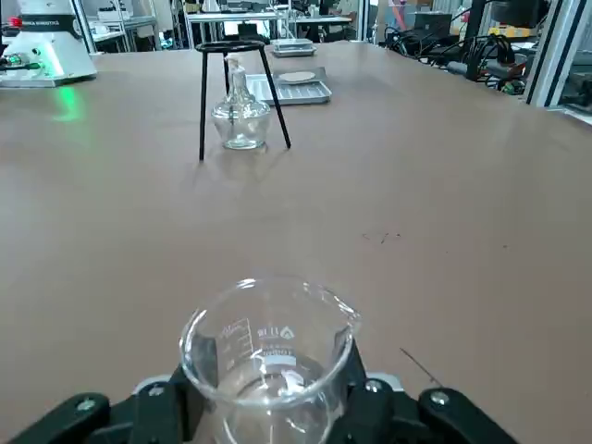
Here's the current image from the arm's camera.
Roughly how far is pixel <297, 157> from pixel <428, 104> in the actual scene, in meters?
About 0.342 m.

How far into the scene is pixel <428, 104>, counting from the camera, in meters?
I'd say 0.653 m.

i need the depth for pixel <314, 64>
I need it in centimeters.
108.0 cm from the camera.

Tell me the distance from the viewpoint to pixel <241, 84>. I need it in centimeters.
Close to 45.4 cm.

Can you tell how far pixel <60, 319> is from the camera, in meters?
Approximately 0.226 m.

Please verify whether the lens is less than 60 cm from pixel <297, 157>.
Yes.

